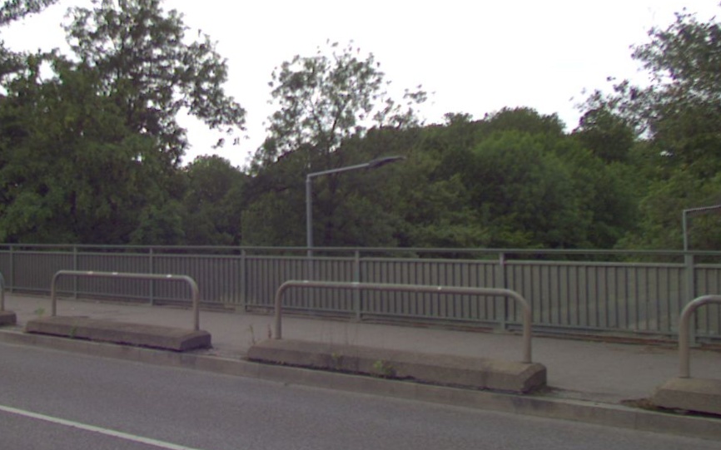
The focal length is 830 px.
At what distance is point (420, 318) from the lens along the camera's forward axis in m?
13.7

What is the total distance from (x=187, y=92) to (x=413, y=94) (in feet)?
37.5

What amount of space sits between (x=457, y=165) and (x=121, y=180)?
39.4 meters

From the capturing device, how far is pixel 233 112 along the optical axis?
34634mm

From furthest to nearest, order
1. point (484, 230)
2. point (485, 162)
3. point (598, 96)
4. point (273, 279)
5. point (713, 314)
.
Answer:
point (485, 162) > point (484, 230) > point (598, 96) > point (273, 279) > point (713, 314)

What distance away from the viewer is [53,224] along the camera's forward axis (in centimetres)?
2802

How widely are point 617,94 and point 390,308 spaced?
6.61 meters

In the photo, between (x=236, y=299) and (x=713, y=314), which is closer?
(x=713, y=314)

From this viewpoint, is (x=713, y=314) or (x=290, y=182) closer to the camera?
(x=713, y=314)

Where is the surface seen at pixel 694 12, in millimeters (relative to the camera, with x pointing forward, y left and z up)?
(12135, -4347, 2757)

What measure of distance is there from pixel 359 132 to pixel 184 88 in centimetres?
830

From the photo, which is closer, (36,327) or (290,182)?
(36,327)

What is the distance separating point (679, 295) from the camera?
11.9 metres

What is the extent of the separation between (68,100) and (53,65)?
53.0 inches

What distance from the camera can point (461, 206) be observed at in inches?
2458

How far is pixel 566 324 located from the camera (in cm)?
1259

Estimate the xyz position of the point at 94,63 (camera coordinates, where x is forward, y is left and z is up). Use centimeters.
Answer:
(3475, 1150, 687)

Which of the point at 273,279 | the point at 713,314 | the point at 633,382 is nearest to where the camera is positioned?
the point at 633,382

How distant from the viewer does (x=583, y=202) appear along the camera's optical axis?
73728 mm

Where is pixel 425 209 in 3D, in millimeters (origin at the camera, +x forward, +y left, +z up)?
(55943, -4039, 1016)

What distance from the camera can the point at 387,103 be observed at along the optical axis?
134 ft

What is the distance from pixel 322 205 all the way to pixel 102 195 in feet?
38.2

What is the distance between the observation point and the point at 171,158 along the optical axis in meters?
32.1
